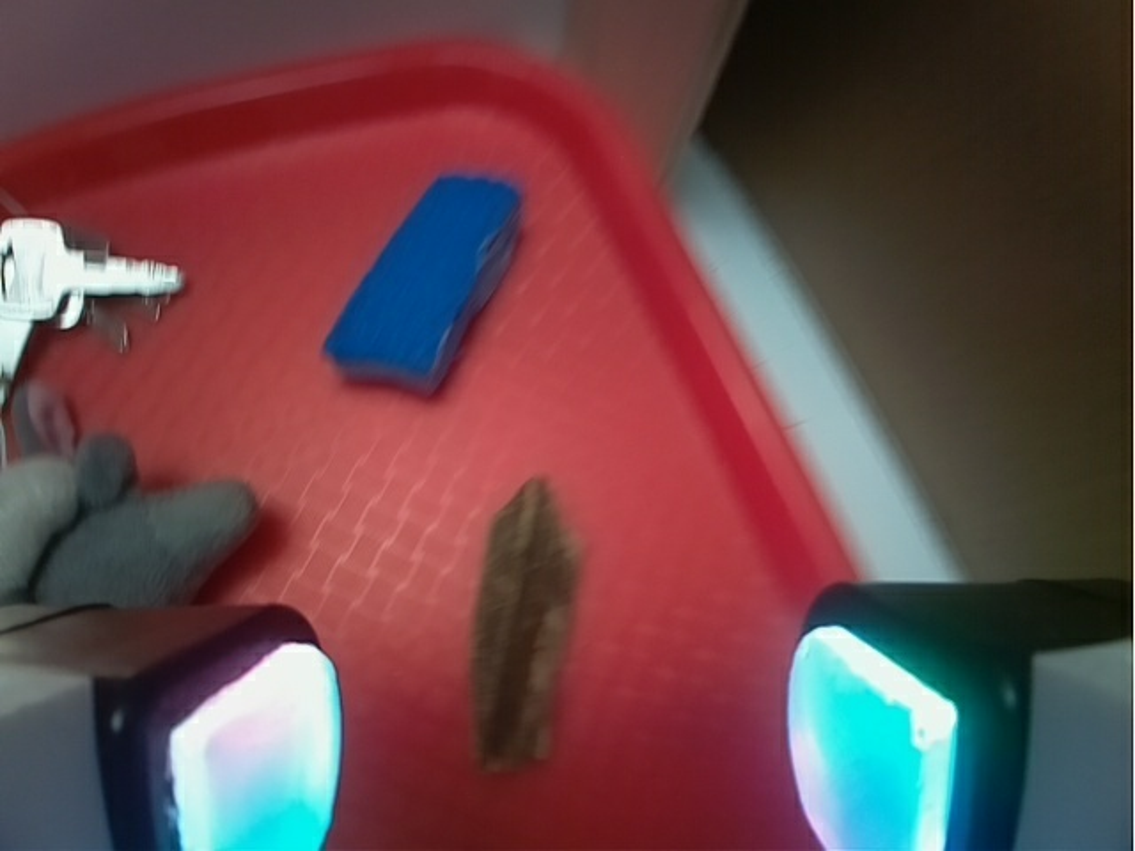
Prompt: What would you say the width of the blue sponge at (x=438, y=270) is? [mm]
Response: 31 mm

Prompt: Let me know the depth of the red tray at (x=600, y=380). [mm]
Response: 176 mm

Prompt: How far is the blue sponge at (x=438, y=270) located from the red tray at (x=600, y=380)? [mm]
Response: 56 mm

